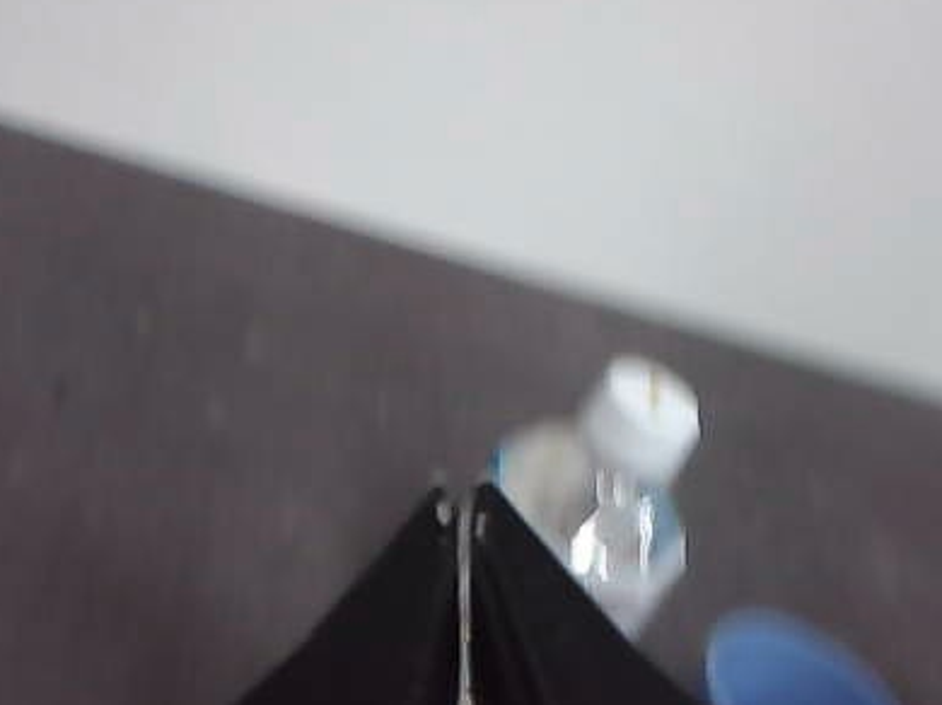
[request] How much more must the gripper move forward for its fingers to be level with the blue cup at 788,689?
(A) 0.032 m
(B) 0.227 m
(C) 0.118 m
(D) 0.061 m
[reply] (B)
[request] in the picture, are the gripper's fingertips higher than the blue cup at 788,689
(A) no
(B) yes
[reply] (B)
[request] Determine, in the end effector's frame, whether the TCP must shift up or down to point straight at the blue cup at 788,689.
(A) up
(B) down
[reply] (B)
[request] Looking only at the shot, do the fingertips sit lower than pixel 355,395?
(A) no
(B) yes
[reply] (B)
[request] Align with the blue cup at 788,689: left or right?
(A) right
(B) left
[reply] (A)
